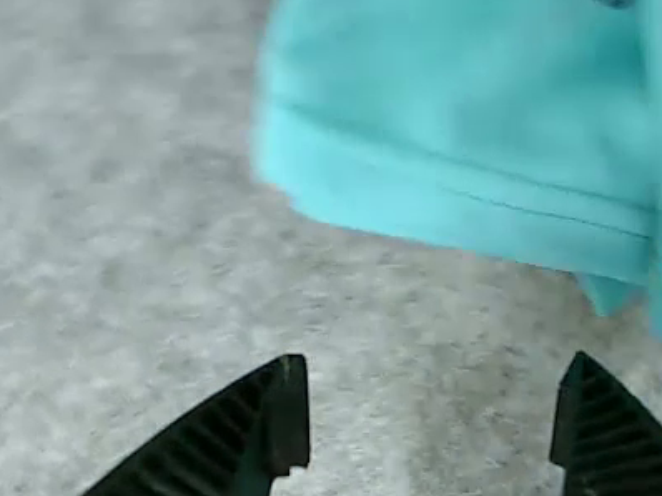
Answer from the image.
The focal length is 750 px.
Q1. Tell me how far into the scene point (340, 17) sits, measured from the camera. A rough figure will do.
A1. 147 mm

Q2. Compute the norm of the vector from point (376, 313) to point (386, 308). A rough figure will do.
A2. 3 mm

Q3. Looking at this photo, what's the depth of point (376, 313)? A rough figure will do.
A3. 209 mm

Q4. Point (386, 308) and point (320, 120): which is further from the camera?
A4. point (386, 308)

